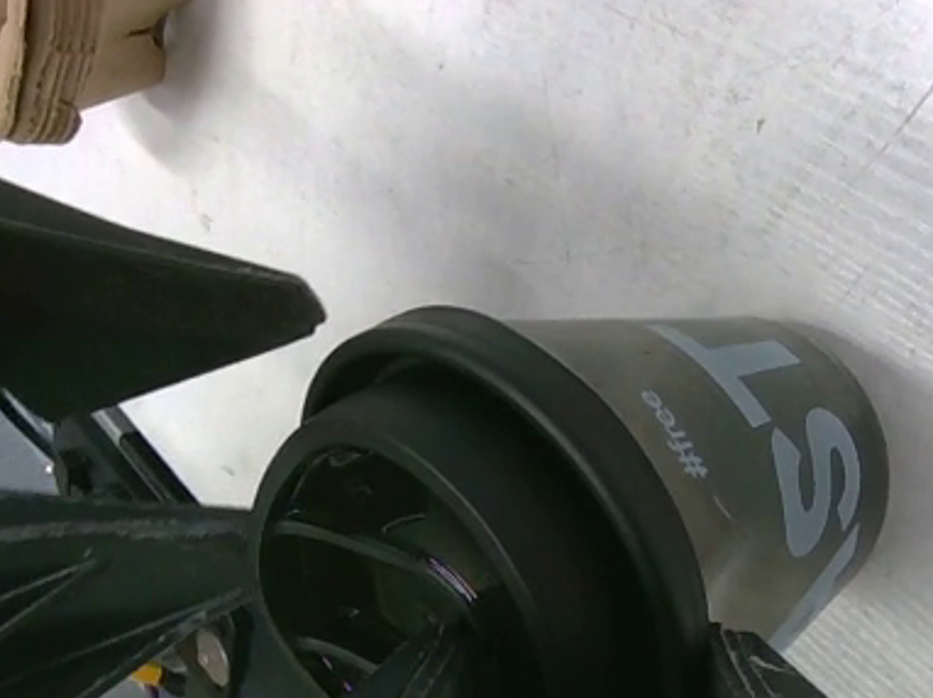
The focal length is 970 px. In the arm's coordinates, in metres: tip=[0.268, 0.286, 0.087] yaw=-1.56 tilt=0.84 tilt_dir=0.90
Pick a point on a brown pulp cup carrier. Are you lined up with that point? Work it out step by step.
Brown pulp cup carrier: at (40, 6)
Where the gripper would land if it went straight down: (576, 612)
Gap right in the image ≈ -0.254 m
Gap up in the image ≈ 0.103 m
Image right, in the arm's axes = (cos(yaw), sin(yaw)) = (cos(-1.56), sin(-1.56)) = (0.011, -1.000)
Image up, in the arm's axes = (-sin(yaw), cos(yaw)) = (1.000, 0.011)
Move = gap right × image right + gap up × image up = -0.254 × (0.011, -1.000) + 0.103 × (1.000, 0.011) = (0.100, 0.255) m
Goal = tip + move = (0.268, 0.286) + (0.100, 0.255) = (0.368, 0.541) m
Length of the move = √(0.100² + 0.255²) = 0.274 m
Lined up (within 0.02 m)? 0.274 ≥ 0.02, so no
